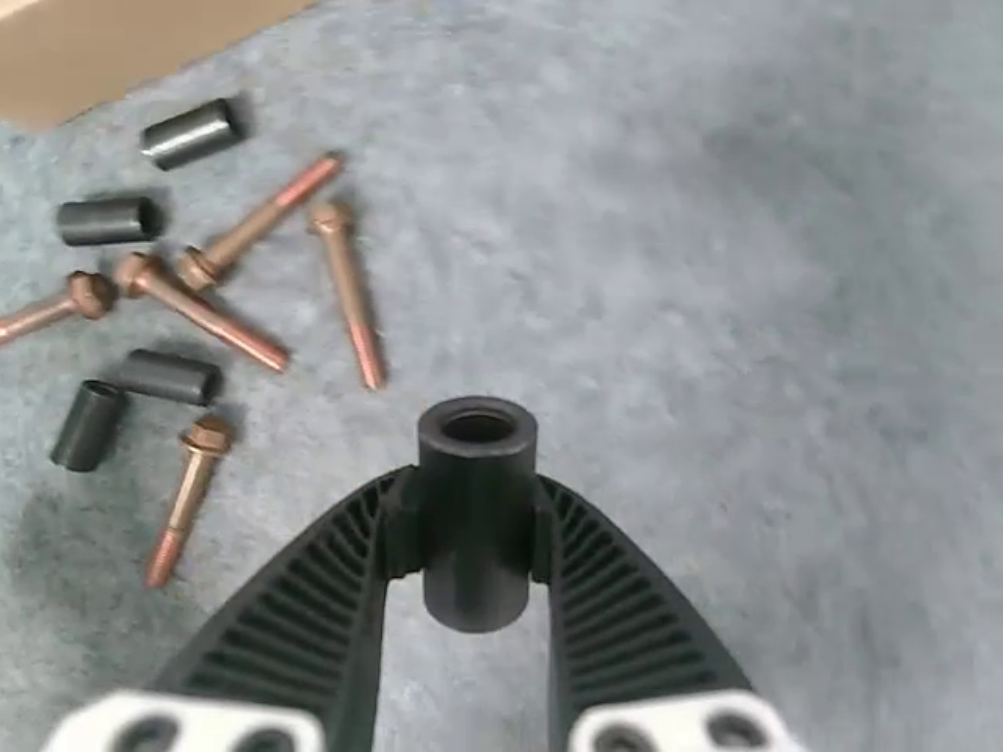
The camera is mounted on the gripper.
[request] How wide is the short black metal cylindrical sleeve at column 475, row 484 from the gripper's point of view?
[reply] Roughly 1.9cm
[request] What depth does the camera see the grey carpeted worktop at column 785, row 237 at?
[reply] Roughly 26.8cm
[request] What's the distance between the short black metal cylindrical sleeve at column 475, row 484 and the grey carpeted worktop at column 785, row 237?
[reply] Roughly 20.0cm
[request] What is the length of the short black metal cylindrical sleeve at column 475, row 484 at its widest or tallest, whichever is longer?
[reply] Roughly 4.4cm
